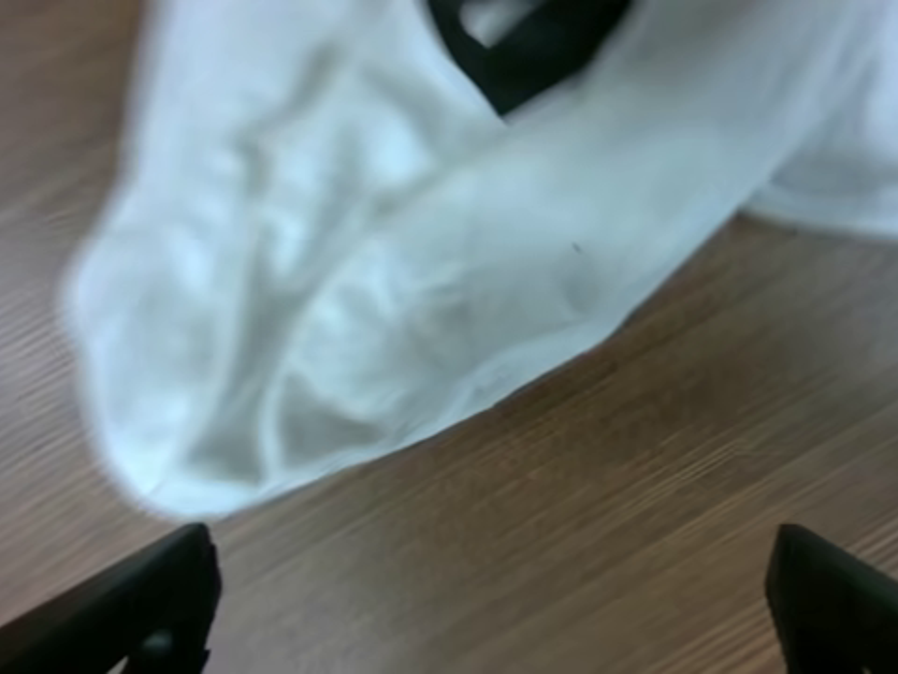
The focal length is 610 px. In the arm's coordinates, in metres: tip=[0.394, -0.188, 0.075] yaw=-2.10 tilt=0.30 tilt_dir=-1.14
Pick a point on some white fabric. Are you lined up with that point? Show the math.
White fabric: at (367, 249)
Going straight down, the gripper lands at: (443, 389)
Gap right in the picture ≈ -0.021 m
Gap up in the picture ≈ 0.041 m
Picture right, in the arm's axes = (cos(yaw), sin(yaw)) = (cos(-2.10), sin(-2.10)) = (-0.505, -0.863)
Picture up, in the arm's axes = (-sin(yaw), cos(yaw)) = (0.863, -0.505)
Move = gap right × picture right + gap up × picture up = -0.021 × (-0.505, -0.863) + 0.041 × (0.863, -0.505) = (0.046, -0.003) m
New position = tip + move = (0.394, -0.188) + (0.046, -0.003) = (0.440, -0.191) m
Distance to move = √(0.046² + (-0.003)²) = 0.046 m
Lined up (within 0.02 m)? 0.046 ≥ 0.02, so no
